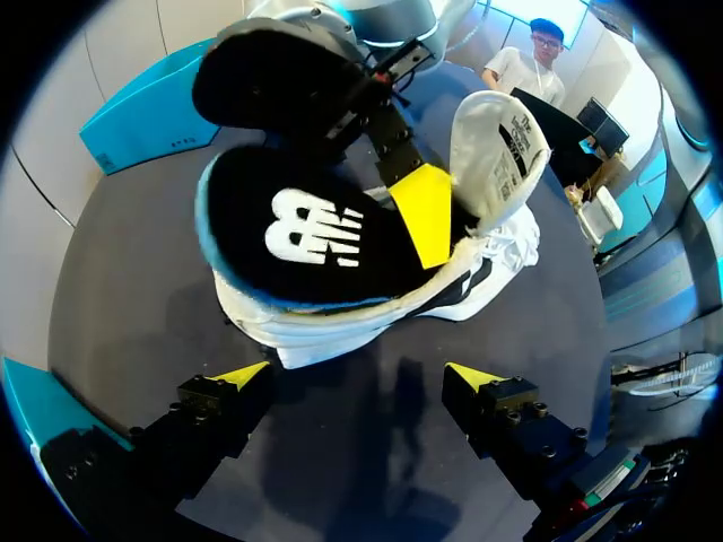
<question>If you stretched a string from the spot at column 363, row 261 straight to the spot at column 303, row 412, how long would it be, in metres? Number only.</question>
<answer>0.14</answer>
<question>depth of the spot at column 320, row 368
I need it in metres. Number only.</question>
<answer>0.18</answer>
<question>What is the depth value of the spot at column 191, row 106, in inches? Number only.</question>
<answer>8</answer>
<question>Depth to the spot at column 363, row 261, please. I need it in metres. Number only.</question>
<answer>0.09</answer>
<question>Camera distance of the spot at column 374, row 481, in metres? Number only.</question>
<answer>0.14</answer>
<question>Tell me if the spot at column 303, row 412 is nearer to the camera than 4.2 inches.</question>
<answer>No</answer>
